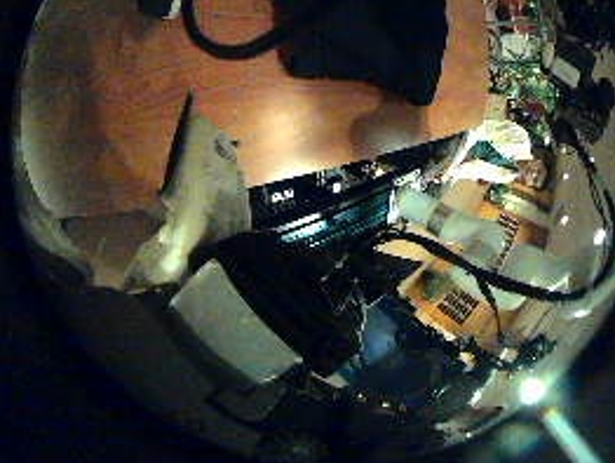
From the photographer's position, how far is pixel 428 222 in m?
0.412

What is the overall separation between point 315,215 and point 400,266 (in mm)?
285

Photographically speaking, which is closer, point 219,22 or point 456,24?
point 219,22

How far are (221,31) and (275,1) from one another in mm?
73

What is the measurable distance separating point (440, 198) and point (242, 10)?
1395mm

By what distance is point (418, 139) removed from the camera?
315 mm

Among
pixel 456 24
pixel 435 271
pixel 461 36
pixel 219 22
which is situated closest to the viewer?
pixel 219 22

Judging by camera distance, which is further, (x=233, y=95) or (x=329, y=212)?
(x=329, y=212)

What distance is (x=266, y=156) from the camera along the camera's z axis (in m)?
0.214

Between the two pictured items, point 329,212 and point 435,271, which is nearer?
point 329,212

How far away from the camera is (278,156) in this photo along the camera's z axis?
0.723 feet

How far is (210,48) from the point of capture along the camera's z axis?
10.3 cm

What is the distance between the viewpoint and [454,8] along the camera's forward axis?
0.292 ft

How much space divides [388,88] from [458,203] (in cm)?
426.3

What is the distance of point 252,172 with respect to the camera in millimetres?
222

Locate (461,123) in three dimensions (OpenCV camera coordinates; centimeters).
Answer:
(49.6, -28.7, 36.2)

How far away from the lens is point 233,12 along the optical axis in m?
0.082

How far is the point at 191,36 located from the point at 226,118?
0.341ft

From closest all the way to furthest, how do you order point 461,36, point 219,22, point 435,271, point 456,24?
1. point 219,22
2. point 456,24
3. point 461,36
4. point 435,271

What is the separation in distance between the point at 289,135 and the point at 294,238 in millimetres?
243

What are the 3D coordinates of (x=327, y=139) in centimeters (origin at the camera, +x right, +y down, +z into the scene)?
(2.7, -12.9, 23.1)

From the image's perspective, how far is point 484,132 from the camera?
59.3 cm

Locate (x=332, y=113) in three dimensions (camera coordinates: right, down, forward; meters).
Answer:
(0.032, -0.159, 0.207)
